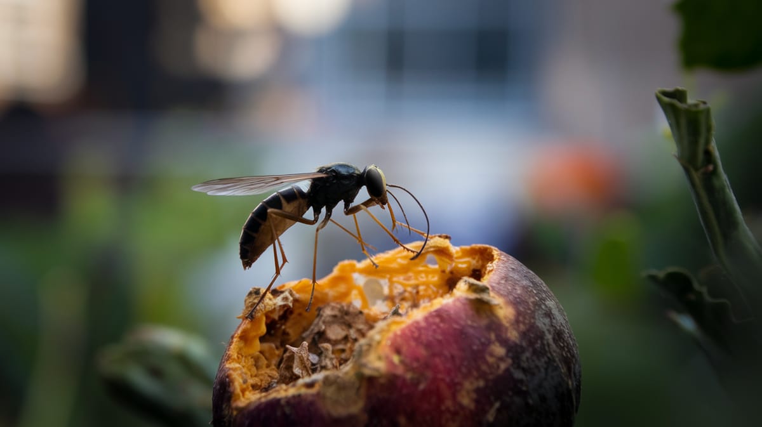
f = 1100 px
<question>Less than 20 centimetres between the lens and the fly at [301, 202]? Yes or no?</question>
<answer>Yes</answer>
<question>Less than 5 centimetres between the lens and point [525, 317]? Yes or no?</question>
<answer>No</answer>
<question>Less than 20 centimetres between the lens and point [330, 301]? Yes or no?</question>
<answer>Yes</answer>
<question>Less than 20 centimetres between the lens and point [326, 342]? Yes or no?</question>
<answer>Yes</answer>
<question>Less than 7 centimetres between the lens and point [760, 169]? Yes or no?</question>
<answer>No</answer>
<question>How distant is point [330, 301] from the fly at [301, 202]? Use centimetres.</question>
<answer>1.7 centimetres</answer>
